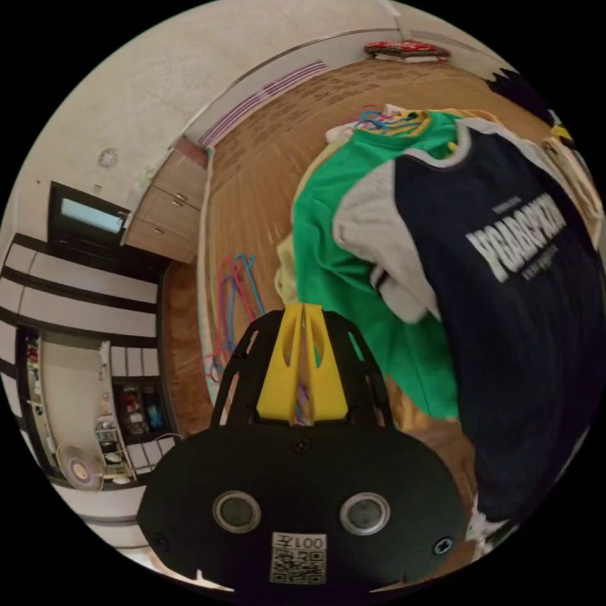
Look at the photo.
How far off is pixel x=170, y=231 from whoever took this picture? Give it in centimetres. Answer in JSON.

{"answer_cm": 128.8}

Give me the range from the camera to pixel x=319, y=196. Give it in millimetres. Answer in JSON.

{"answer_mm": 283}

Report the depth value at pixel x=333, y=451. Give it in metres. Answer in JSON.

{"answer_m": 0.044}

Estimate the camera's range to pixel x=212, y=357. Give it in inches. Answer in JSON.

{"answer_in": 19.3}

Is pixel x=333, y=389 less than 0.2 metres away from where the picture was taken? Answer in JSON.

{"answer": true}

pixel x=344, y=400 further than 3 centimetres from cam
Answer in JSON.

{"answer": true}

